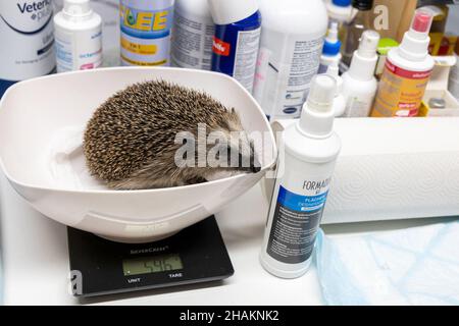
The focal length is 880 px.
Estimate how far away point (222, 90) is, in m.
0.973
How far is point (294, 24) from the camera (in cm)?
99.0
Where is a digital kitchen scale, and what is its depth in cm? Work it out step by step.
Pixel: (147, 261)
Endpoints: (71, 269), (226, 253)
Apparent span = √((226 - 71)² + (269 - 253)²) = 156 px
Physical span ≈ 15.5 cm
Distance from the camera = focal length × physical span / apparent span = 880 × 15.5 / 156 = 87.4 cm
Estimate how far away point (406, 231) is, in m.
0.955
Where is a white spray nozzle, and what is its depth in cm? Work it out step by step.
Pixel: (322, 93)
Endpoints: (317, 111), (326, 74)
Apparent span = √((326 - 317)² + (111 - 74)²) = 38 px
Physical span ≈ 3.4 cm
Distance from the camera = focal length × physical span / apparent span = 880 × 3.4 / 38 = 78.7 cm
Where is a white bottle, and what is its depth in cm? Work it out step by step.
Pixel: (301, 184)
Endpoints: (281, 276), (325, 74)
Apparent span = √((325 - 281)² + (276 - 74)²) = 207 px
Physical span ≈ 19.7 cm
Distance from the camera = focal length × physical span / apparent span = 880 × 19.7 / 207 = 83.7 cm
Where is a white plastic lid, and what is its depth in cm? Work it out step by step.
Pixel: (318, 108)
Endpoints: (312, 137), (326, 74)
Apparent span = √((326 - 312)² + (137 - 74)²) = 65 px
Physical span ≈ 5.8 cm
Distance from the camera = focal length × physical span / apparent span = 880 × 5.8 / 65 = 78.5 cm
